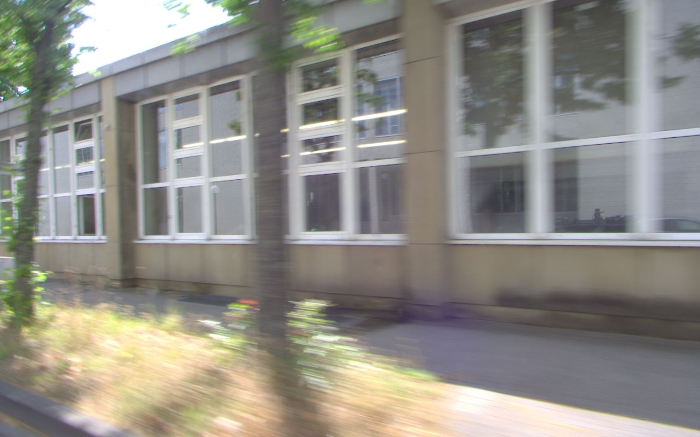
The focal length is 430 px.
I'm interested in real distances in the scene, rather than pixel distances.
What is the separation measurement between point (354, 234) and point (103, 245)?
7.31m

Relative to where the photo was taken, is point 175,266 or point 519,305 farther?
point 175,266

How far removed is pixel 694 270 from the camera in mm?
4596

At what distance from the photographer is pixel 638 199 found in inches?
197

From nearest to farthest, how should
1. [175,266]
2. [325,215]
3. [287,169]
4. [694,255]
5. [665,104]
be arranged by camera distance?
[287,169] < [694,255] < [665,104] < [175,266] < [325,215]

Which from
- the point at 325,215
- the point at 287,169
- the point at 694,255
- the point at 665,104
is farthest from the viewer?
the point at 325,215

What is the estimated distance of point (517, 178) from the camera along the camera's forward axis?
6.28m

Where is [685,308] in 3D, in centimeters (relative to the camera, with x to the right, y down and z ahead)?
(377, 98, 463)

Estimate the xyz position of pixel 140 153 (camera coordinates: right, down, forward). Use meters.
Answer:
(-4.97, -1.48, 10.33)

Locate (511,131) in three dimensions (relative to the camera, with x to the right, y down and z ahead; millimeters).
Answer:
(2348, -1221, 6143)

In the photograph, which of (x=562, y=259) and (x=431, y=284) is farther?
(x=431, y=284)

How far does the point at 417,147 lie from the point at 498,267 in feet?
6.42

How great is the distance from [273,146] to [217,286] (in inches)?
242

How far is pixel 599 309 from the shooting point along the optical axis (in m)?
5.06

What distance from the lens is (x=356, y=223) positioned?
714 cm

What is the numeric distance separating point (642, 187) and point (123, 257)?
1009cm

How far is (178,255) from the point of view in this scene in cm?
934

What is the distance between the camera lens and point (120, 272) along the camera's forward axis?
9.91 meters

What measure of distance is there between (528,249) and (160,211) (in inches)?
352

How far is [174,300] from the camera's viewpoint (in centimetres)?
823

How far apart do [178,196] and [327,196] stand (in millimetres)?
6416

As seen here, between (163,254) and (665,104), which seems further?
(163,254)

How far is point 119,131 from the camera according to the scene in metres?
9.95
